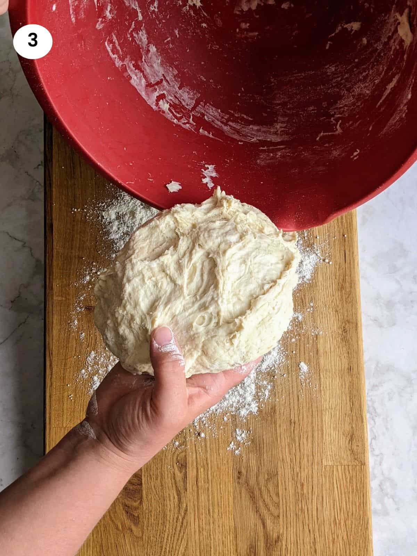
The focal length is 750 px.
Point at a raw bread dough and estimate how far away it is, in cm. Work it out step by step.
Pixel: (199, 286)
Edge pixels: (96, 322), (298, 252)
Apparent size = sqrt((298 - 96)^2 + (322 - 252)^2) = 214 px
Physical size ≈ 17.0 cm
Depth = focal length * physical size / apparent size = 750 * 17.0 / 214 = 59.6 cm
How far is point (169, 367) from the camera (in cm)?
55.8
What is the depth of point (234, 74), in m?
0.710
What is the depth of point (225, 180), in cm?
65.7
